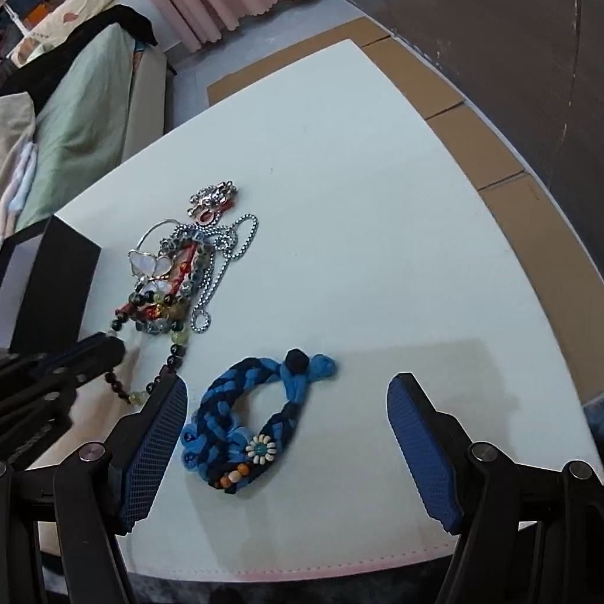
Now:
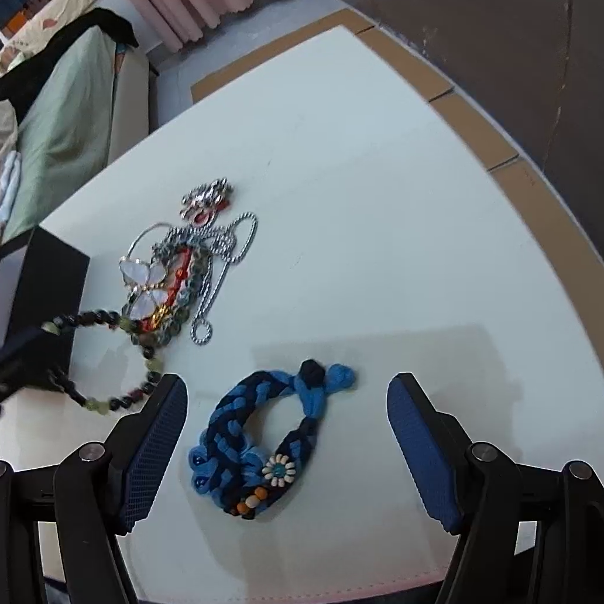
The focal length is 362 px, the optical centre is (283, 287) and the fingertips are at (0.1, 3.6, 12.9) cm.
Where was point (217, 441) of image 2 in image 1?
[207, 419]
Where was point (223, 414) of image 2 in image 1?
[214, 395]
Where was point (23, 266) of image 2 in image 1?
[37, 254]
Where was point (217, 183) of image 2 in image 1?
[223, 185]
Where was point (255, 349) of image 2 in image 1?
[249, 339]
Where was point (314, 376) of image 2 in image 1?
[298, 364]
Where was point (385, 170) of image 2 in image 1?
[378, 182]
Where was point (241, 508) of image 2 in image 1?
[224, 482]
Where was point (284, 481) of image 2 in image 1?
[265, 460]
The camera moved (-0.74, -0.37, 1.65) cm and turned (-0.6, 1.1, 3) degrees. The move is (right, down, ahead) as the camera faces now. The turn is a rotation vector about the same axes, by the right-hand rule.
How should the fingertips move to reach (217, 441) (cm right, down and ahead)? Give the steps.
Match in image 1: (207, 419)
Lens distortion: too large to triangulate
Depth ≈ 14.6 cm
Right of the camera ≈ -2.9 cm
Down from the camera ≈ 6.7 cm
From the fingertips = (right, down, depth) - fingertips = (-2.9, 6.7, 14.6) - (0.1, 3.6, 12.9) = (-3.0, 3.1, 1.7) cm
Would closing now pinch that exact spot? no
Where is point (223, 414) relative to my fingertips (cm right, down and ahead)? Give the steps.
Match in image 1: (214, 395)
Lens distortion: too large to triangulate
Depth ≈ 14.8 cm
Right of the camera ≈ -2.6 cm
Down from the camera ≈ 5.5 cm
From the fingertips = (right, down, depth) - fingertips = (-2.6, 5.5, 14.8) - (0.1, 3.6, 12.9) = (-2.7, 1.9, 1.9) cm
Would closing now pinch that exact spot? no
